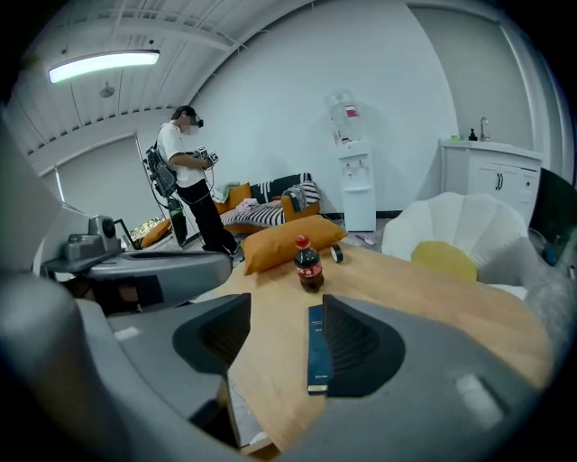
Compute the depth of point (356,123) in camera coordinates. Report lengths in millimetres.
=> 872 mm
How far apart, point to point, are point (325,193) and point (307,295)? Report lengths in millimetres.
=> 1427 mm
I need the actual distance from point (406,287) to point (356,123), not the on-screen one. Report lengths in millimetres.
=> 1211 mm
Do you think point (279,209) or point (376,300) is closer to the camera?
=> point (376,300)
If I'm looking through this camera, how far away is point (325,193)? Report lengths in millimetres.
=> 1561 mm
